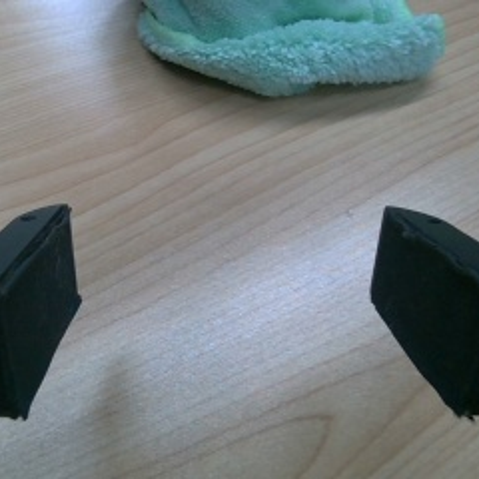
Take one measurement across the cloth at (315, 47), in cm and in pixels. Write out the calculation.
True span ≈ 12.8 cm
Opposite edges: (146, 47), (444, 47)
Span in the image = 444 − 146 = 298 px
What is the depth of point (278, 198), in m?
0.16
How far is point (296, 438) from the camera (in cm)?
11.6
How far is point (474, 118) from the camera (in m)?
0.18
